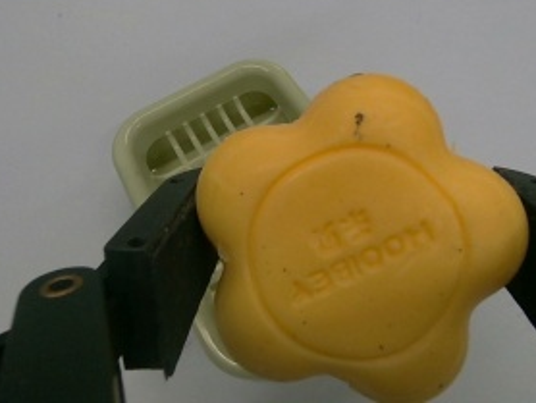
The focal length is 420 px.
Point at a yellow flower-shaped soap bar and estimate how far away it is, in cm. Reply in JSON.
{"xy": [367, 230], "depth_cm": 6.8}
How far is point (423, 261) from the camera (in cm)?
6.8
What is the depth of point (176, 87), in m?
0.227
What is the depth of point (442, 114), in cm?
21.7
